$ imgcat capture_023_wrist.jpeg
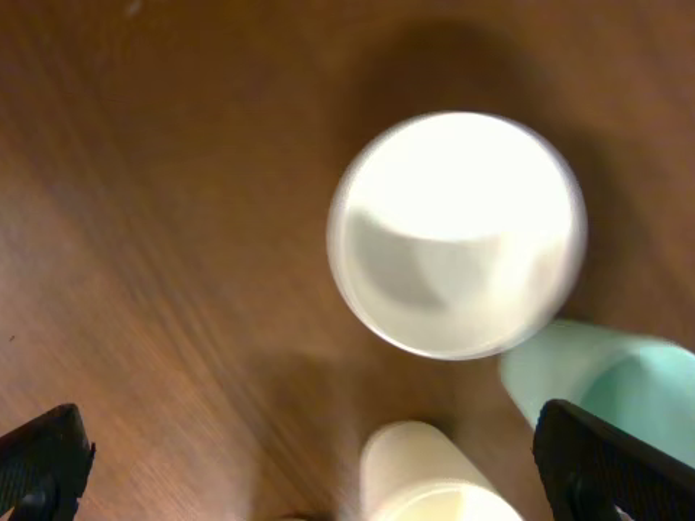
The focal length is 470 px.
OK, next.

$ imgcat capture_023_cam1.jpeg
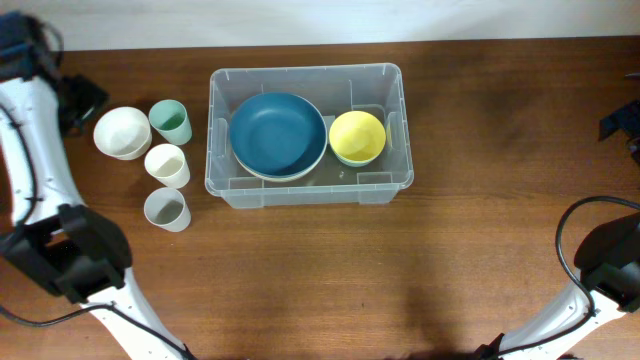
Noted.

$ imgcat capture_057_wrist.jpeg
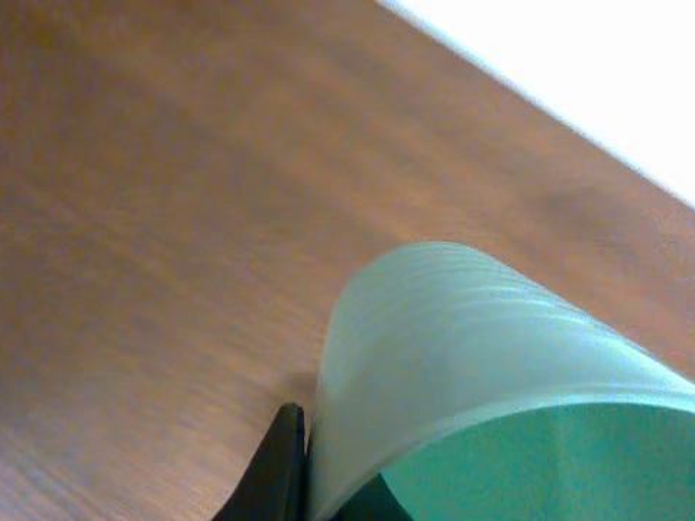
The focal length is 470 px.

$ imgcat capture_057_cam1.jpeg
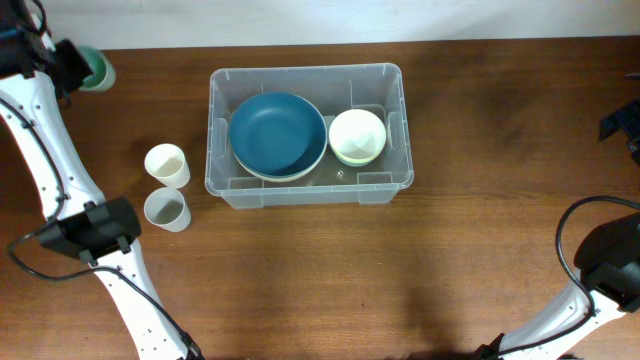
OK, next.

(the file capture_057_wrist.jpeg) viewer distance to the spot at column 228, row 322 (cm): 31.0
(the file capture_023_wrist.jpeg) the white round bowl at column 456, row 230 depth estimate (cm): 28.0
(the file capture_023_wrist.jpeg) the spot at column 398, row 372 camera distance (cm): 28.9
